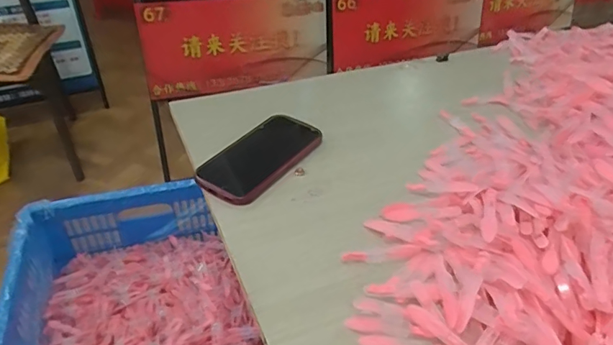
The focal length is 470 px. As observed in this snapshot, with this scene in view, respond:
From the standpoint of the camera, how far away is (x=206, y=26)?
4.385 ft

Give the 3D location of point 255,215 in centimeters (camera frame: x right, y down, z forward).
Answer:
(-5.4, 4.6, 50.1)

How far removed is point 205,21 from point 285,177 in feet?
3.011

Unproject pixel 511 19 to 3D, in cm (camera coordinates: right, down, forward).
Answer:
(78.7, -58.6, 181.4)

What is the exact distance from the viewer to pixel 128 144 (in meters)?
1.705

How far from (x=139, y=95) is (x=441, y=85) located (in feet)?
4.682

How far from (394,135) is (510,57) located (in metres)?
0.318

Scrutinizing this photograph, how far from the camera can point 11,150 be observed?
163.0 centimetres

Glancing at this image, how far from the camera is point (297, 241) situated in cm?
47.1

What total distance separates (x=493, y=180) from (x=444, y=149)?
94 millimetres

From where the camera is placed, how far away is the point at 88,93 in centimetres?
186.7

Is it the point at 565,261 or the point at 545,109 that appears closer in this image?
the point at 565,261

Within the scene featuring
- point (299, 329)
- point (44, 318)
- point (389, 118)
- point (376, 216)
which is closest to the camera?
point (299, 329)

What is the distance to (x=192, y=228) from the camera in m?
1.110

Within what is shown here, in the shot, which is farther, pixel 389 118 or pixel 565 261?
pixel 389 118

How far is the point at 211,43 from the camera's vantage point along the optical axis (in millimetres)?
1393

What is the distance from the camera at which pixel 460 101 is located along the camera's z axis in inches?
26.90

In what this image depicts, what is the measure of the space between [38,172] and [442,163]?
1515 mm

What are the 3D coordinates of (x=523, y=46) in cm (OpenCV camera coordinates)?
(38.0, -22.1, 82.9)

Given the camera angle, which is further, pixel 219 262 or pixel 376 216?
pixel 219 262

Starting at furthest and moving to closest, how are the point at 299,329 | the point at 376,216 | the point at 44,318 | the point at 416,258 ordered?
1. the point at 44,318
2. the point at 376,216
3. the point at 416,258
4. the point at 299,329

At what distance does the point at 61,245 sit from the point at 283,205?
29.27 inches

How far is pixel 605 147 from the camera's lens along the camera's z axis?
1.813ft
